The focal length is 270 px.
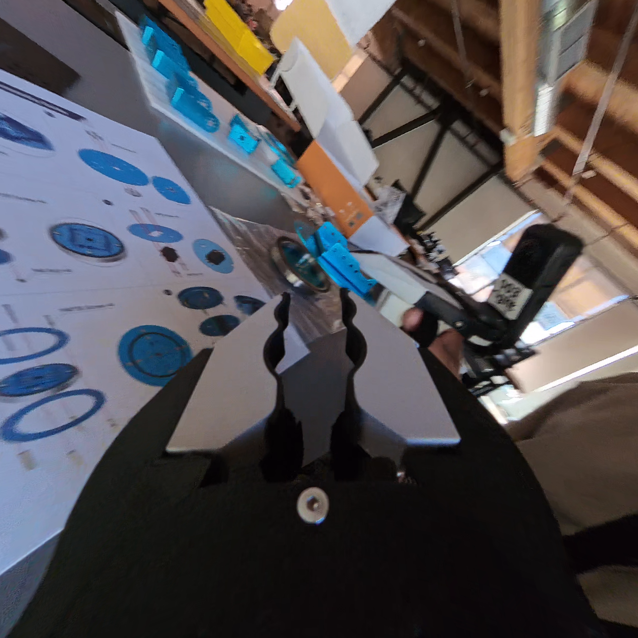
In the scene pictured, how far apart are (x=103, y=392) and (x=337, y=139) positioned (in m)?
1.166

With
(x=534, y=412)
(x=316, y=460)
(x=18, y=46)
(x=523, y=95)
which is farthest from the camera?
(x=523, y=95)

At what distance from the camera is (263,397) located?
2.96 inches

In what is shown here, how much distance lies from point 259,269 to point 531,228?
0.825 feet

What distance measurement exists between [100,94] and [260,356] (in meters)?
0.354

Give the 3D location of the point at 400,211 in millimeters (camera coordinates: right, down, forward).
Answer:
(750, -993, 2472)

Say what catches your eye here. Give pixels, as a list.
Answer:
- disc (302, 264)

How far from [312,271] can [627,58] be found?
4688 mm

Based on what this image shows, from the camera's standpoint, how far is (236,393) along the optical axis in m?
0.077

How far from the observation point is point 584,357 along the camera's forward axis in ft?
16.145

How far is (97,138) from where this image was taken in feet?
0.728

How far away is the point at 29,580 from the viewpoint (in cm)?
8.1

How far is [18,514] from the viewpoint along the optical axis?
0.086 metres

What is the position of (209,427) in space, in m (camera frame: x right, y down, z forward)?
(-0.027, 0.027, 0.067)

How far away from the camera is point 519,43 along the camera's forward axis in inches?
116.08

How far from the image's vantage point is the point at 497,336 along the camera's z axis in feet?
0.747

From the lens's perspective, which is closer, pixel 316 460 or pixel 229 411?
pixel 229 411

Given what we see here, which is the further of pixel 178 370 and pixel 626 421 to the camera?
pixel 626 421
